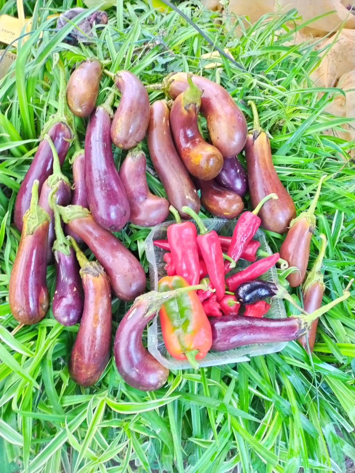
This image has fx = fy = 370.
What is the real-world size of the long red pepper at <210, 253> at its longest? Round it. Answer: I'd put the long red pepper at <210, 253> at 0.12 meters.
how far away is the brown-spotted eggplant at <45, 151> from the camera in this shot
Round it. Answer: Estimated at 0.46 meters.
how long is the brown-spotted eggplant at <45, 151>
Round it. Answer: Roughly 0.21 meters at its longest.
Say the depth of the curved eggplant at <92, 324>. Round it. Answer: It's about 0.41 meters away.
